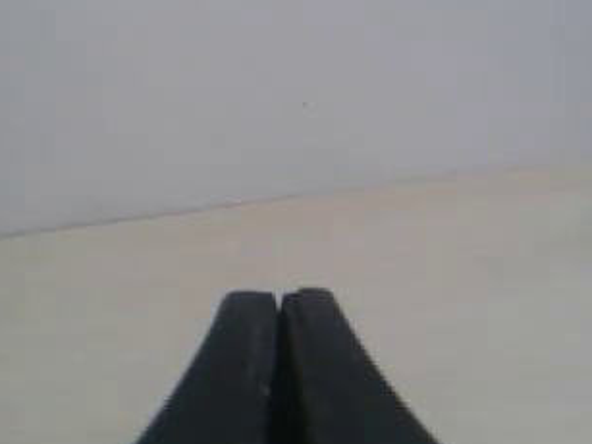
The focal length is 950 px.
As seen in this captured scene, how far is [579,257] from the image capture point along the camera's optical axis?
660 mm

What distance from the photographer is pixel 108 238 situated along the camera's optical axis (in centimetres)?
72.3

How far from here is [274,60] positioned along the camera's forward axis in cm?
68.9

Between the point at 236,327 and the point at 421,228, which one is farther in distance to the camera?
the point at 421,228

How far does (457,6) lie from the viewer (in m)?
0.69

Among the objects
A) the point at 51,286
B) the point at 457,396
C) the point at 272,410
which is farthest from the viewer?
the point at 51,286

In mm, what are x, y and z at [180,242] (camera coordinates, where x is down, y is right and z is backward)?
(15, -86, -711)

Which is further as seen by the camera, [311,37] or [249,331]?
[311,37]

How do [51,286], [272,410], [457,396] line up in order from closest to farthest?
1. [272,410]
2. [457,396]
3. [51,286]

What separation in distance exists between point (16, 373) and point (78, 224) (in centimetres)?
17.1

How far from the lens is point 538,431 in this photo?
526 mm

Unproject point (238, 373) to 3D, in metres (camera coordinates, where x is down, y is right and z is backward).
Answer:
(0.015, -0.006, -0.096)

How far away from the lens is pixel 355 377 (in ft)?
0.32

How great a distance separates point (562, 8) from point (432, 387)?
1.021ft

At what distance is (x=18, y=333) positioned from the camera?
2.062 ft

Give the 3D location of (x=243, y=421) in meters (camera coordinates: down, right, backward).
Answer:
(0.018, -0.005, -0.088)

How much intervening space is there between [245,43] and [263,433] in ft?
2.00

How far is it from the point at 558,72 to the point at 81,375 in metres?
0.41

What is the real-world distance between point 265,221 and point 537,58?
0.791ft

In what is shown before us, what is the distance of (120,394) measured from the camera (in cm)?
57.1

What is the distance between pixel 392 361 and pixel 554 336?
9.9 cm

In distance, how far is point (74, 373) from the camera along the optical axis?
59.1 cm

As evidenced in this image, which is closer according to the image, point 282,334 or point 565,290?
point 282,334
